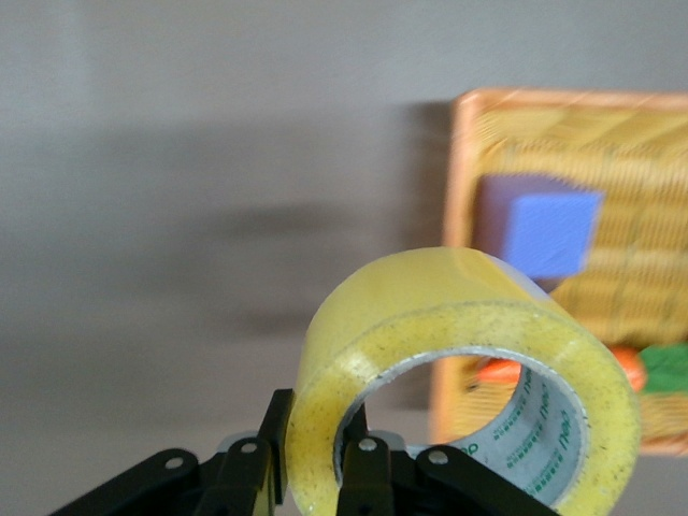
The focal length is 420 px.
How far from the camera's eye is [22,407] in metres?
0.398

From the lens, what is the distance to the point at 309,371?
0.125m

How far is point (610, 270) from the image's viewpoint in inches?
14.37

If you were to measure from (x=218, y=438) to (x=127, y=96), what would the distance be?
322 millimetres

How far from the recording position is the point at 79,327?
1.224 ft

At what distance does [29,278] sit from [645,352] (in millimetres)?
544

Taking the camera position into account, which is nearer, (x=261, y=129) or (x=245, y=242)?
(x=261, y=129)

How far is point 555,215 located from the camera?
0.277 metres

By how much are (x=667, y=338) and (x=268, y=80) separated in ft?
1.391

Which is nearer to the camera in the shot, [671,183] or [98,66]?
[98,66]

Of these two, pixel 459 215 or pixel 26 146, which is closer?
pixel 459 215

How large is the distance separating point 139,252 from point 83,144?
9.4 cm

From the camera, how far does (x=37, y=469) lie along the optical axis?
1.381 feet

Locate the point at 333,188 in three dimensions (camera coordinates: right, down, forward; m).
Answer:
(-0.010, -0.058, 0.340)

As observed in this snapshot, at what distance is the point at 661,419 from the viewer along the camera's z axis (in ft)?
1.215

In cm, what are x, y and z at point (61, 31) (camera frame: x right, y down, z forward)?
(-20.6, -16.5, 29.9)

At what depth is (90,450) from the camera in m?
0.416

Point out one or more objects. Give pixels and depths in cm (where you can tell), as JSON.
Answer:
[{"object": "orange tray", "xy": [536, 118], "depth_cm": 27.2}, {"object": "tape", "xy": [463, 356]}, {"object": "blue cube", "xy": [548, 227], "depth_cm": 28.0}]
